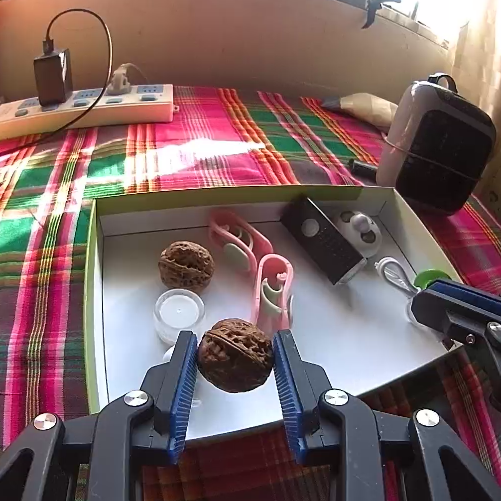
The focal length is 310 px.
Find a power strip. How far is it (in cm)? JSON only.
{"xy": [149, 103], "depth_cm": 30.6}
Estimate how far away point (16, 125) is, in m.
0.275
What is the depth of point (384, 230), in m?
0.250
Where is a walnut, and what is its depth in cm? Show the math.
Pixel: (234, 353)
Endpoints: (201, 339), (269, 373)
Span in the image = √((269 - 201)² + (373 - 339)²) = 76 px
Actual span ≈ 2.8 cm
Distance from the camera = focal length × actual span / span in the image = 310 × 2.8 / 76 = 11.4 cm
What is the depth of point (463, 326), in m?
0.107
